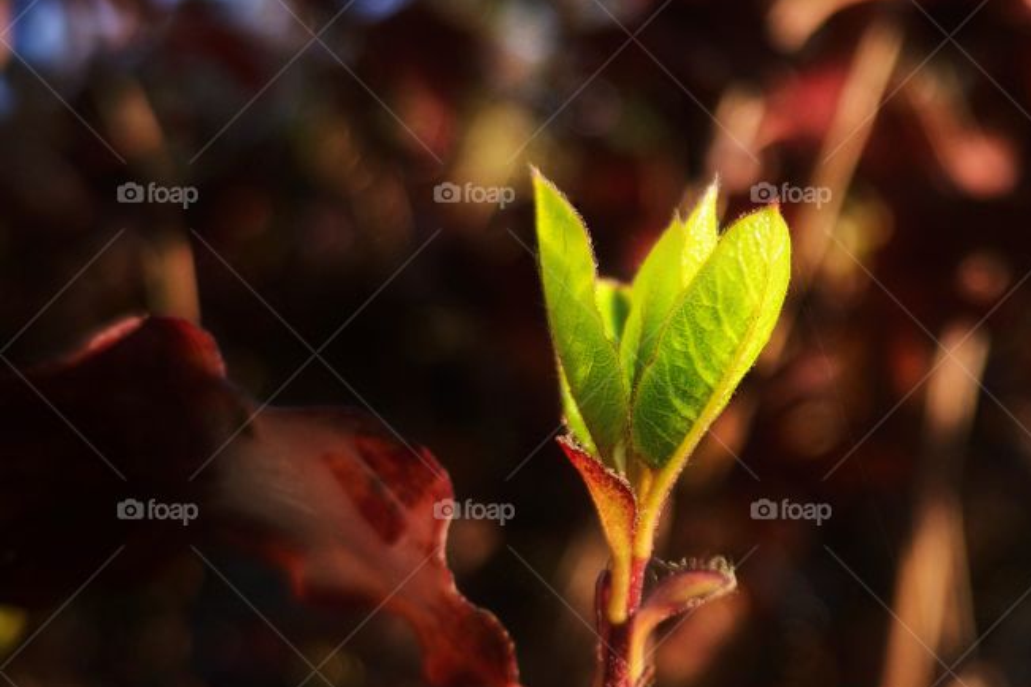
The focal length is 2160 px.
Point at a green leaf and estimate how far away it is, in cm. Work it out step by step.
Position in the image: (578, 325)
Endpoints: (537, 173), (607, 459)
Apparent span = sqrt((607 - 537)^2 + (459 - 173)^2) = 294 px
Physical span ≈ 2.2 cm
Depth = focal length * physical span / apparent span = 2160 * 2.2 / 294 = 16.2 cm
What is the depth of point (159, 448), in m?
0.170
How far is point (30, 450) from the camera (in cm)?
17.1
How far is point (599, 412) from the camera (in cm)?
16.4
